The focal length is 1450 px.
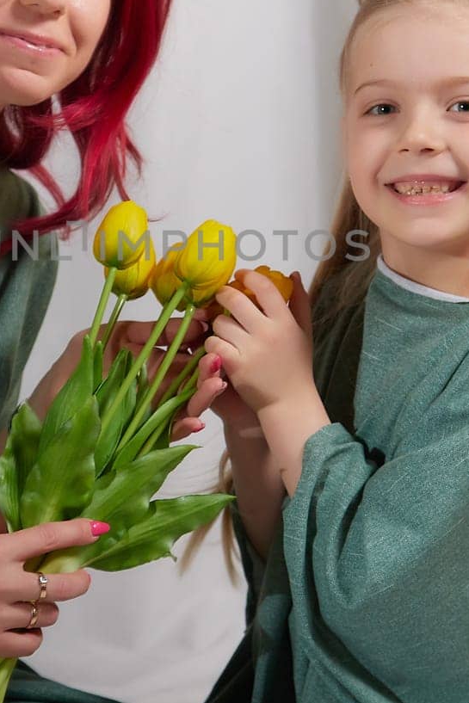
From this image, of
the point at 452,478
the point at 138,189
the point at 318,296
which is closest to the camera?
the point at 452,478

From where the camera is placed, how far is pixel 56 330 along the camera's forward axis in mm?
1680

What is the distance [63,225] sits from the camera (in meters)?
1.38

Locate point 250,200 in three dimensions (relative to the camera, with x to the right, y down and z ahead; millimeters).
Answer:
(18, -166, 1592)

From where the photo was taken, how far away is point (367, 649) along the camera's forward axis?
3.59ft

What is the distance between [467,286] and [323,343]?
20 cm

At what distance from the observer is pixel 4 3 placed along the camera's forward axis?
3.84 feet

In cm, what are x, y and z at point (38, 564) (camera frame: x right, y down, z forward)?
(-15, 16, 108)

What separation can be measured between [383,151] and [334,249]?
0.71 ft

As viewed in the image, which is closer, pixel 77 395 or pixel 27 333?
pixel 77 395

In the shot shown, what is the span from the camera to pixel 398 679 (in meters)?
1.11

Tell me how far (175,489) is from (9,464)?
2.10 feet

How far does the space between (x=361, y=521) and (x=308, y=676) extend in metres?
0.15

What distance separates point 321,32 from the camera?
152 centimetres

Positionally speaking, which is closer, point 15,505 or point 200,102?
point 15,505

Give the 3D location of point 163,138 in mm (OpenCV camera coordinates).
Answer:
(-79, -236, 1586)

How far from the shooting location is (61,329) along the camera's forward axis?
66.1 inches

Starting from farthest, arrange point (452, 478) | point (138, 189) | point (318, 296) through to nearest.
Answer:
1. point (138, 189)
2. point (318, 296)
3. point (452, 478)

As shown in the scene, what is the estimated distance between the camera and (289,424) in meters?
1.15

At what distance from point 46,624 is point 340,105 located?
66cm

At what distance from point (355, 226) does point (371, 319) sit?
0.45 ft

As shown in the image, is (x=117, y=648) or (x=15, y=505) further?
(x=117, y=648)

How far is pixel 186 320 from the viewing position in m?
1.13
